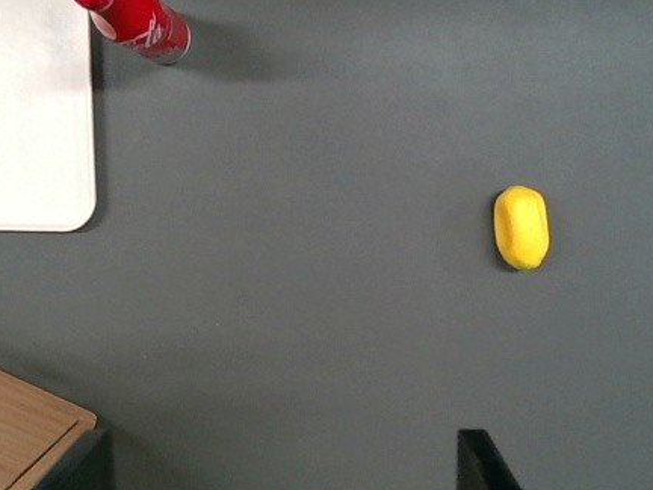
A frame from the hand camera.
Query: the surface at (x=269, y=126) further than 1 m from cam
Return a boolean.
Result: False
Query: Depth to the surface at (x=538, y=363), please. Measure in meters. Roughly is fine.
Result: ~0.62 m.
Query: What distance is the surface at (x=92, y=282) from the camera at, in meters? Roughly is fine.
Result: ~0.60 m.
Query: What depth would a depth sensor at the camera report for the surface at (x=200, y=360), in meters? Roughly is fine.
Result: ~0.61 m.
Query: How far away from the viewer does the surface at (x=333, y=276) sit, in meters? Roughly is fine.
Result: ~0.60 m.
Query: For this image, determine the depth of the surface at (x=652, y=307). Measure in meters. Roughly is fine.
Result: ~0.61 m.
